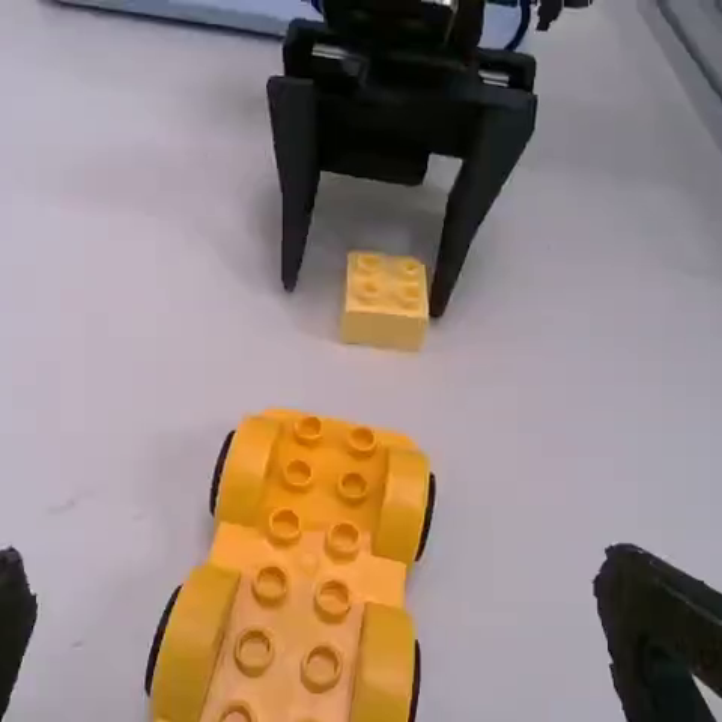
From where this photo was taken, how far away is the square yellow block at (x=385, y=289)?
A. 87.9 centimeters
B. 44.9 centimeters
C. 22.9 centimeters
C.
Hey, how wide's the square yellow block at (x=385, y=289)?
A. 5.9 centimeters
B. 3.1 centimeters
B.
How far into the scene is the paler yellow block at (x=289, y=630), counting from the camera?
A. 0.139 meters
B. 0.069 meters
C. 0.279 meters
A.
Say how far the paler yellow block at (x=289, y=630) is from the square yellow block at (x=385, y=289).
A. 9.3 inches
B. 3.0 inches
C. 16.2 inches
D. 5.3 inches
D.
